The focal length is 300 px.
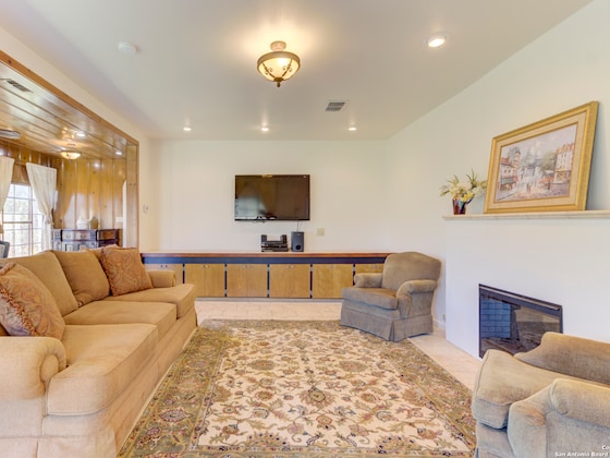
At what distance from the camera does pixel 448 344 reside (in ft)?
10.4

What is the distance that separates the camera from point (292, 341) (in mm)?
3126

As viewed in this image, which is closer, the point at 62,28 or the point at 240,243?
the point at 62,28

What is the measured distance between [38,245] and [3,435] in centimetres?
600

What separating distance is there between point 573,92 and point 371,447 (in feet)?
8.91

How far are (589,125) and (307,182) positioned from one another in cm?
360

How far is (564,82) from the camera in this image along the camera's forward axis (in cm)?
221

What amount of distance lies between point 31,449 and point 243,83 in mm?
3109

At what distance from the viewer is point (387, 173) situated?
5.21 m

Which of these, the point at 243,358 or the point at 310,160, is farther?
the point at 310,160

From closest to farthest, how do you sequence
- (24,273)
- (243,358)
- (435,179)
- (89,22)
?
1. (24,273)
2. (89,22)
3. (243,358)
4. (435,179)

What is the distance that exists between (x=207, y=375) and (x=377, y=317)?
6.03 ft

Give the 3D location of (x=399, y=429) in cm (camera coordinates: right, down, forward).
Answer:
(57, 121, 181)

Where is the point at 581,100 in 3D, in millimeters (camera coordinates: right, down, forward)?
(1915, -888, 2103)

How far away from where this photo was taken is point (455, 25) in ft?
7.19

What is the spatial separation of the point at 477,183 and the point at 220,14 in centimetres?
265

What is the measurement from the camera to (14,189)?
537 centimetres

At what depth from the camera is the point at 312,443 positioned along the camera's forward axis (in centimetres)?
168

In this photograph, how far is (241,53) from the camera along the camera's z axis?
8.30ft

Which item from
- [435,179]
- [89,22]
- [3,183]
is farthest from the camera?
[3,183]

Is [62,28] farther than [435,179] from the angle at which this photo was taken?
No

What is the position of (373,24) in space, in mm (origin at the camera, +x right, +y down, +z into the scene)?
(493, -1486, 2170)

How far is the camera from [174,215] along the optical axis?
5129 millimetres
